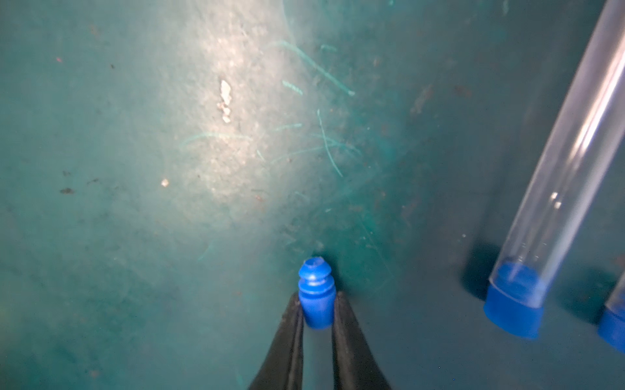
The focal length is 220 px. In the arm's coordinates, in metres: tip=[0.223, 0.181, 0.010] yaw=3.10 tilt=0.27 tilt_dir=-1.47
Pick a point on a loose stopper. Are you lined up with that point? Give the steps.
Loose stopper: at (316, 290)
Where the gripper would land: (313, 307)
Offset right in the image ~ 0.001 m
Offset up in the image ~ 0.013 m
Image right, in the arm's axes = (cos(yaw), sin(yaw)) = (cos(3.10), sin(3.10)) = (-0.999, 0.042)
Image up, in the arm's axes = (-sin(yaw), cos(yaw)) = (-0.042, -0.999)
Move = offset right * image right + offset up * image up = 0.001 * (-0.999, 0.042) + 0.013 * (-0.042, -0.999) = (-0.002, -0.013) m
Target = tip + move = (0.223, 0.181) + (-0.002, -0.013) = (0.221, 0.168) m
Length of the move = sqrt((-0.002)**2 + (-0.013)**2) = 0.013 m
Lined up (within 0.02 m)? 0.013 < 0.02, so yes
